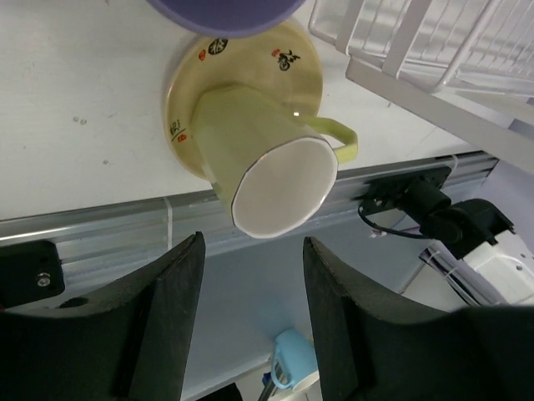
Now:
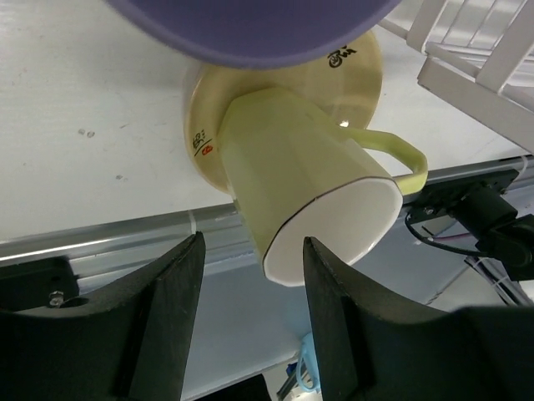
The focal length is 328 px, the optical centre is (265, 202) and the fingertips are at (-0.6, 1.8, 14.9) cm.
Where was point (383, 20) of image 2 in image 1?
[318, 31]
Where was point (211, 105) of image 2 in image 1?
[185, 98]
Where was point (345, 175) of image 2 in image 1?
[289, 136]
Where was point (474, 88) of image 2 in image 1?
[381, 76]
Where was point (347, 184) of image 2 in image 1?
[290, 141]
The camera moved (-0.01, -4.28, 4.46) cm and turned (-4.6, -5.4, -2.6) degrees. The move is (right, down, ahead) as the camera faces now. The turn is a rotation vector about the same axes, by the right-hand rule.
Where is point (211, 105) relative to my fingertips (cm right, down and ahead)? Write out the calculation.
Same point in image 1: (185, 98)
Lens distortion: small
Without the rotation = (185, 98) rotated by (4.6, 5.4, 2.6) degrees = (221, 67)
Parallax in y = 67 - 105 = -38 px
Pixels from centre = 67 - 202 = -135 px
Depth = (focal length × move down - pixels from centre × move ahead) / parallax = (328 × (-4.28) - (-135) × 4.46) / (-38) = (-1403.84 - (-602.1)) / (-38) = -801.74 / (-38) = 21.1 cm
Right of the camera = (x - centre x) × depth / focal length = (211 - 265) × 21.1 / 328 = -3.5 cm
Down from the camera = (y - centre y) × depth / focal length = (105 - 202) × 21.1 / 328 = -6.2 cm
Offset = (right, down, depth) - fingertips = (-3.5, -6.2, 21.1) - (-0.6, 1.8, 14.9) = (-2.9, -8.0, 6.2) cm
Between the fingers? no
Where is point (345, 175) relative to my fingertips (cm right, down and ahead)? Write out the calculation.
Same point in image 1: (289, 136)
Lens distortion: small
Without the rotation = (289, 136) rotated by (4.6, 5.4, 2.6) degrees = (325, 109)
Parallax in y = 109 - 175 = -66 px
Pixels from centre = 109 - 202 = -93 px
Depth = (focal length × move down - pixels from centre × move ahead) / parallax = (328 × (-4.28) - (-93) × 4.46) / (-66) = (-1403.84 - (-414.78)) / (-66) = -989.06 / (-66) = 15.0 cm
Right of the camera = (x - centre x) × depth / focal length = (345 - 265) × 15.0 / 328 = 3.7 cm
Down from the camera = (y - centre y) × depth / focal length = (175 - 202) × 15.0 / 328 = -1.2 cm
Offset = (right, down, depth) - fingertips = (3.7, -1.2, 15.0) - (-0.6, 1.8, 14.9) = (4.3, -3.0, 0.1) cm
Between the fingers? no
